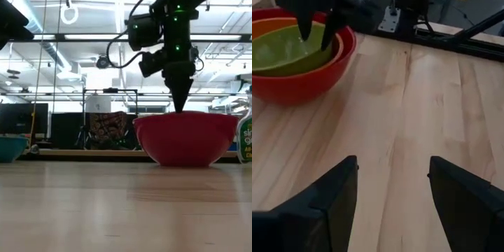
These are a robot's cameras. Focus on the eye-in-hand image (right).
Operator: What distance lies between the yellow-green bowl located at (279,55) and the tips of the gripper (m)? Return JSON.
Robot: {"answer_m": 0.424}
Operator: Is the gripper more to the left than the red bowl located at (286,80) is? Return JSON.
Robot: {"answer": false}
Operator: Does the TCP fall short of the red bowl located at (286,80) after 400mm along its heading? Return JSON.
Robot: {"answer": false}
